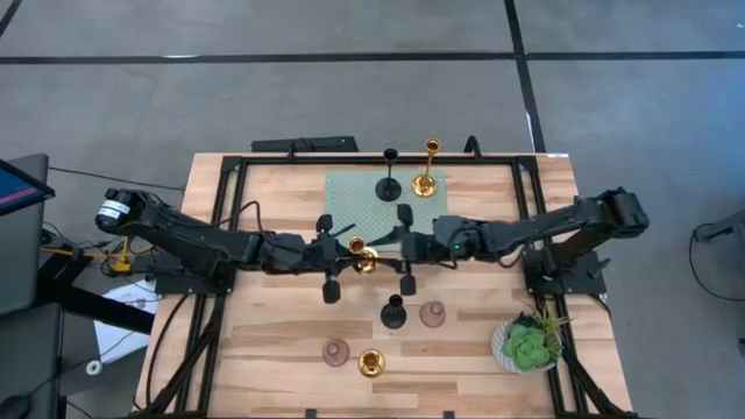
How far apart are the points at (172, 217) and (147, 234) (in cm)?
11.7
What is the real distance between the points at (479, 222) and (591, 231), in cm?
24.0
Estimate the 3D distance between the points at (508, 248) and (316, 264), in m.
0.374
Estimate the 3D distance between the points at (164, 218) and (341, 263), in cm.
34.6
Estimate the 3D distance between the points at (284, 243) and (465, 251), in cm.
35.0
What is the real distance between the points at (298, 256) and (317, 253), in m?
0.067
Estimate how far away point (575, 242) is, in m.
0.819
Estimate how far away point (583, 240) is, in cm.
79.1
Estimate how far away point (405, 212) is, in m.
0.770
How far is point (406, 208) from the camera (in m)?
0.774
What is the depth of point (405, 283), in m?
0.734
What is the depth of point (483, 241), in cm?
72.9
